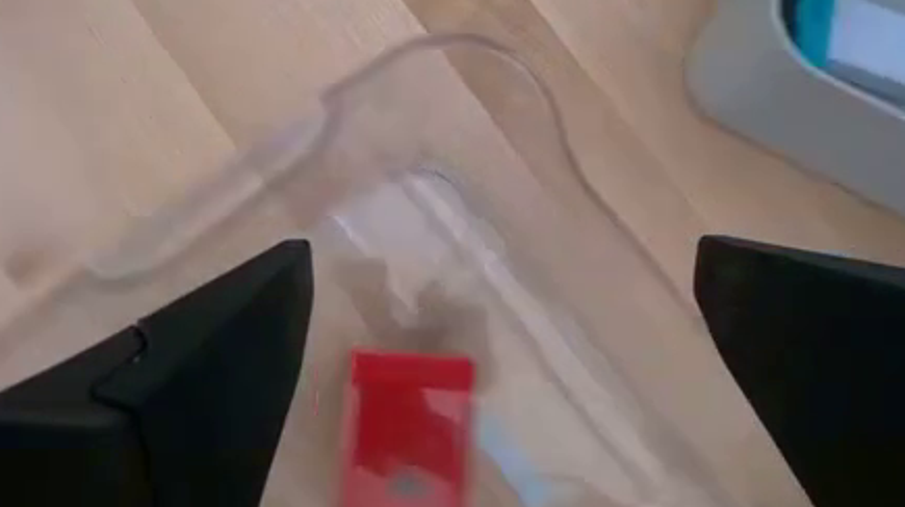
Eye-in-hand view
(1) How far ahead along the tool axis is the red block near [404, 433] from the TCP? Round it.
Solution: 9 cm
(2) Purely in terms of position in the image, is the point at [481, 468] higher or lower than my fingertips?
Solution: Lower
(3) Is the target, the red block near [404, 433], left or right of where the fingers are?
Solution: Left
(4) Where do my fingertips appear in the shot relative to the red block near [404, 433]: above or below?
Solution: Above
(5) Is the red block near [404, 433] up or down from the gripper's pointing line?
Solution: Down
